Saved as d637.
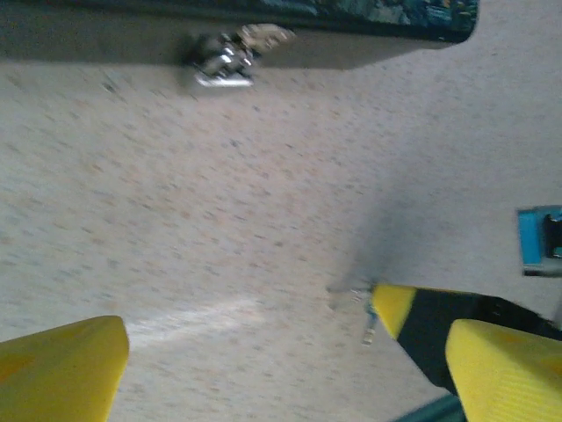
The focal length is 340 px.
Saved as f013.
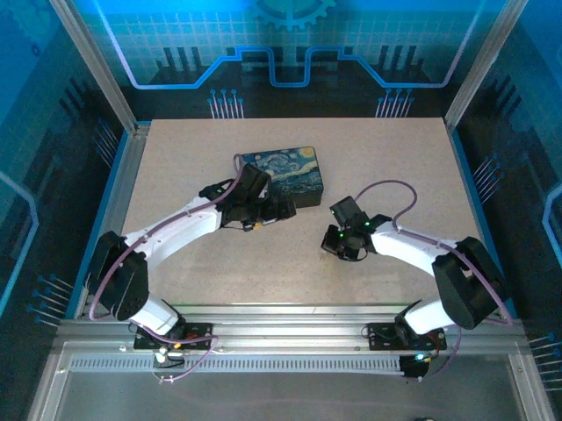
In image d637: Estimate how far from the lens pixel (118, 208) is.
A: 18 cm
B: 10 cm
A
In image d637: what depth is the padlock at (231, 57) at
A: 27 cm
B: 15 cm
B
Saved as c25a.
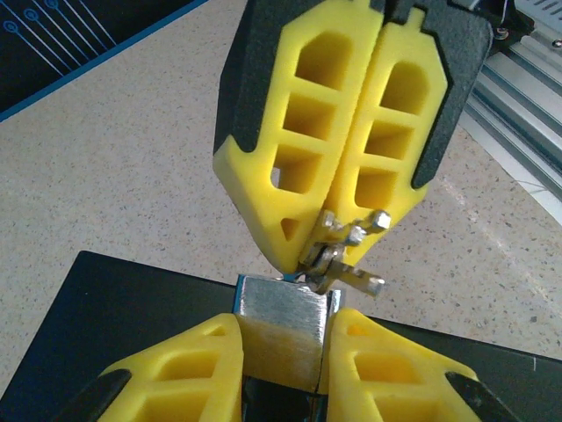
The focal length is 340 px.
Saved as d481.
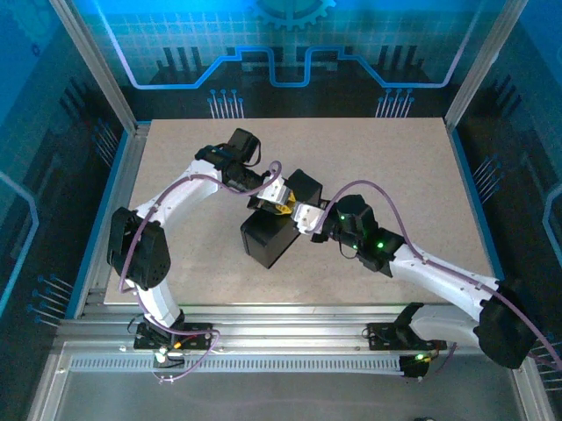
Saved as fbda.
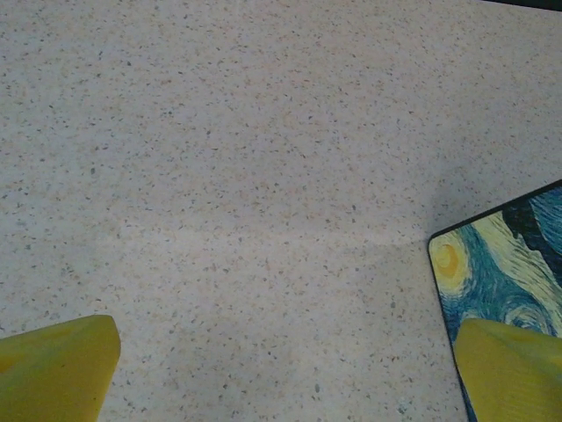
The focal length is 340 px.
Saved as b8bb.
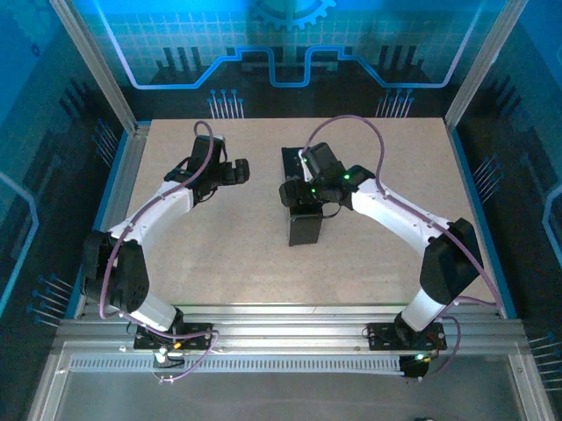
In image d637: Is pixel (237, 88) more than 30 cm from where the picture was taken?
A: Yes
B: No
B
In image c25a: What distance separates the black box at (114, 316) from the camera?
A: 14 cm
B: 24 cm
A
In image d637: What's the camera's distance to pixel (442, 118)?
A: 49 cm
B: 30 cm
B
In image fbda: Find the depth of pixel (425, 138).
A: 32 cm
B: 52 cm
A
